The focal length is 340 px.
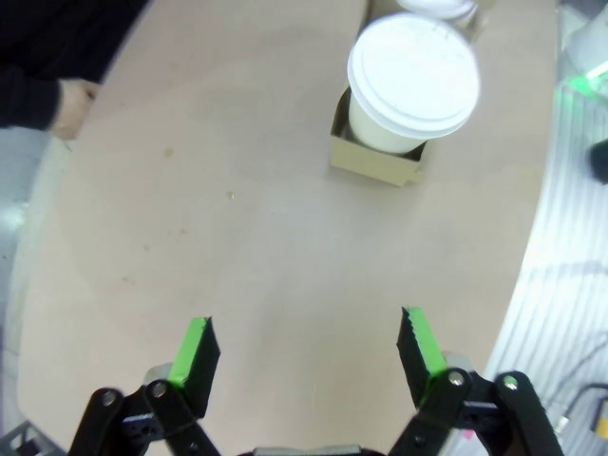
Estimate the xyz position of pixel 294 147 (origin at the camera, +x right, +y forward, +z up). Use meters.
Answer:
(-0.010, 0.376, 0.095)

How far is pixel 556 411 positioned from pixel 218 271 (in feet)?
2.043

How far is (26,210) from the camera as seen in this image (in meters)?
1.404

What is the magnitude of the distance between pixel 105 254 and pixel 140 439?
359mm

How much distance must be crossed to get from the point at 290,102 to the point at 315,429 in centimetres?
37.8

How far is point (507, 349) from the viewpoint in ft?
1.535

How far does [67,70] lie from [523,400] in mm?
602

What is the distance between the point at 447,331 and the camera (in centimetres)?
34.7

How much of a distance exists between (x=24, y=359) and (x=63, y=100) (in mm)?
398

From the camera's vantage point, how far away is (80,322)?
380mm

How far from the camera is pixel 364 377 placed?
0.350 m

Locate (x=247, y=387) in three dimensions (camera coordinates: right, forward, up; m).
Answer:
(-0.063, 0.359, -0.174)

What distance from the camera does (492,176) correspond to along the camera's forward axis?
35.7 centimetres

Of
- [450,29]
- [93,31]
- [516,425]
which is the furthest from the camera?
[93,31]

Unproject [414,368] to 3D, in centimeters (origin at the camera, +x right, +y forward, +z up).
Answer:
(3.9, 11.1, -4.7)

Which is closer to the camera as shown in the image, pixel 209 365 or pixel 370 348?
pixel 209 365

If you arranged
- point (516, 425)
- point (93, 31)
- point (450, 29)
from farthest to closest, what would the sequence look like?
point (93, 31), point (450, 29), point (516, 425)

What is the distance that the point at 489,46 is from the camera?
1.212 feet

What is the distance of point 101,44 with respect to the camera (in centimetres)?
41.3

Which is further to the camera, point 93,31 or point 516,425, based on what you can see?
point 93,31

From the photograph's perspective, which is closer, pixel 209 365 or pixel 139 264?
pixel 209 365

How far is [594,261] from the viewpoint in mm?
467

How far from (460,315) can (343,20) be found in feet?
1.274
